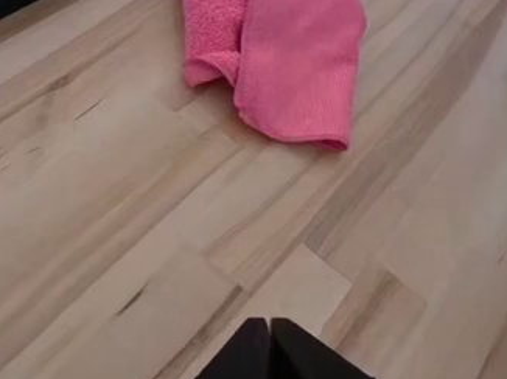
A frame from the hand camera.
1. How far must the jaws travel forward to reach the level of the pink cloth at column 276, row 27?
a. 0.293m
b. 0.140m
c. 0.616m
a. 0.293m
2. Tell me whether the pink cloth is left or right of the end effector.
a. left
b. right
b. right
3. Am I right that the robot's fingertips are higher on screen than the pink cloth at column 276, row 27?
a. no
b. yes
a. no
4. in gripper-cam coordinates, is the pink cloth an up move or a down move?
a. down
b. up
b. up
